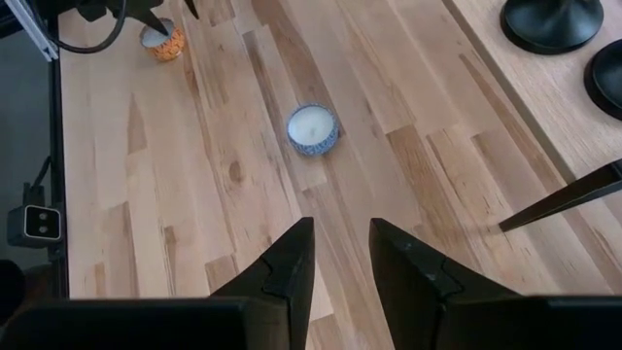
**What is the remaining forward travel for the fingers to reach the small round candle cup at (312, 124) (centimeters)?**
29.0

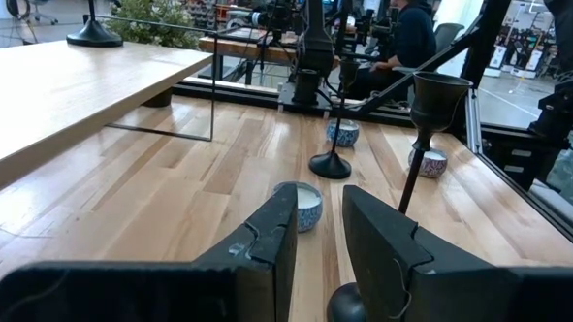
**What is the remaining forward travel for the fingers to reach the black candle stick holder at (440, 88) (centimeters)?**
7.4

